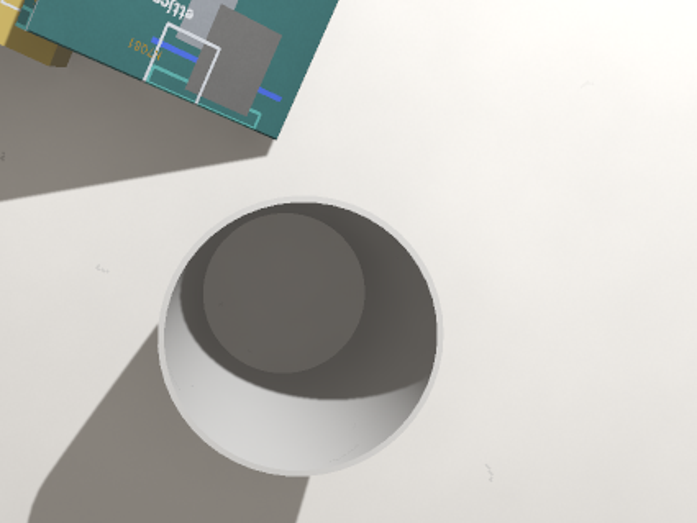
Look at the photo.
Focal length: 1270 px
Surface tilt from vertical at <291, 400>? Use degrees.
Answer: 9
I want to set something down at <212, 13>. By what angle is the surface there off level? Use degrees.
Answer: 36
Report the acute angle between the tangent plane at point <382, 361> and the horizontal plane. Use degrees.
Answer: 82
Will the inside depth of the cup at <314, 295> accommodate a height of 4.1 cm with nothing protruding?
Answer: yes
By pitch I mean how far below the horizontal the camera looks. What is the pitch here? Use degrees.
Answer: 79
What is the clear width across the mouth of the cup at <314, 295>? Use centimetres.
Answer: 5.9
